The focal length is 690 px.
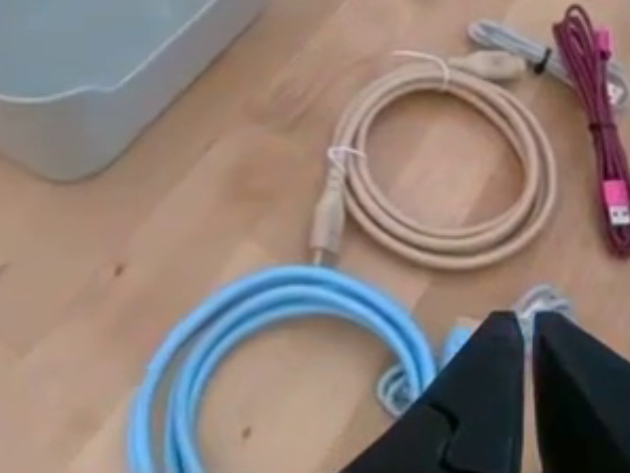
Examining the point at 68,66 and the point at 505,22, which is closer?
the point at 68,66

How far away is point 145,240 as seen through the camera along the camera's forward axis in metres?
0.373

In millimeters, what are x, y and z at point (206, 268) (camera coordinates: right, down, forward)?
(-52, 16, 369)

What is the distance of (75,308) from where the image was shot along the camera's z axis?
35.5 centimetres

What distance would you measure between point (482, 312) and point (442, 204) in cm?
6.9

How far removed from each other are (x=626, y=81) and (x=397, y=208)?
195 mm

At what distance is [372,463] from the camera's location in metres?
0.063

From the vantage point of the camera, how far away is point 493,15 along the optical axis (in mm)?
468

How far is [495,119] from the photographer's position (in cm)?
42.1

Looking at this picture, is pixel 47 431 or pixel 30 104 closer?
pixel 30 104

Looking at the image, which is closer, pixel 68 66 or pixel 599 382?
pixel 599 382

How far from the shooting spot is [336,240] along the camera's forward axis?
14.76 inches

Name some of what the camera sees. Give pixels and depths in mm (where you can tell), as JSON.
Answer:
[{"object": "pink cable", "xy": [599, 124]}, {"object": "beige coil", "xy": [438, 162], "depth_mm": 411}]

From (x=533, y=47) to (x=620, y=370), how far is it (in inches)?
16.15

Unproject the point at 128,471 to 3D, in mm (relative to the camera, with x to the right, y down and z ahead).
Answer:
(-79, 103, 325)

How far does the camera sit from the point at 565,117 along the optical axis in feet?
1.430

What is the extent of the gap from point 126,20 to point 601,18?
32.7 cm

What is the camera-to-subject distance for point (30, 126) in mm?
324
